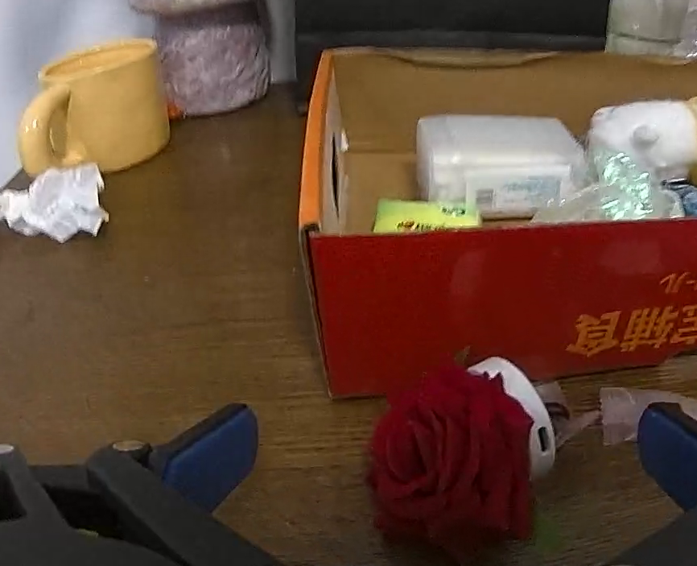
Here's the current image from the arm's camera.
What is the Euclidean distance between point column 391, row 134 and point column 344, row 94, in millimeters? 42 millimeters.
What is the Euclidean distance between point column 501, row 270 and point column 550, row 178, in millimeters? 137 millimeters.
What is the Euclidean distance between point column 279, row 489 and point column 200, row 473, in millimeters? 85 millimeters.
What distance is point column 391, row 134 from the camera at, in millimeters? 391 millimeters.
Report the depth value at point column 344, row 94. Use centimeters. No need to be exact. 38 centimeters.
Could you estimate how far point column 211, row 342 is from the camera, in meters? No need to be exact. 0.26 meters.
